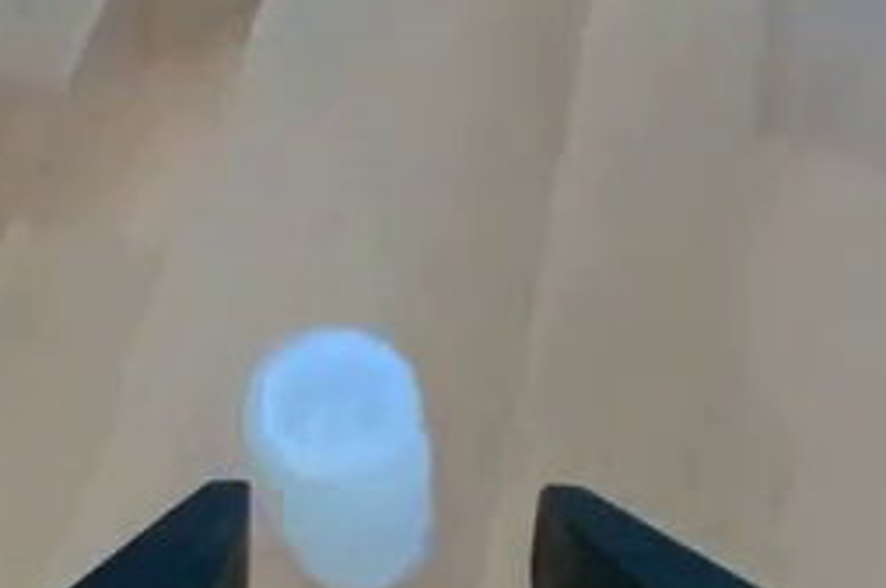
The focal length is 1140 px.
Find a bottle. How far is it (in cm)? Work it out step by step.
Position in the image: (337, 449)
Opposite edges: (250, 460), (432, 460)
Size in the image = 432 - 250 = 182 px
Real size: about 3.3 cm
Distance = focal length * real size / size in the image = 1140 * 3.3 / 182 = 20.7 cm
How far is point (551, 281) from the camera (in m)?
0.27
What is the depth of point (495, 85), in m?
0.31
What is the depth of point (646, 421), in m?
0.25
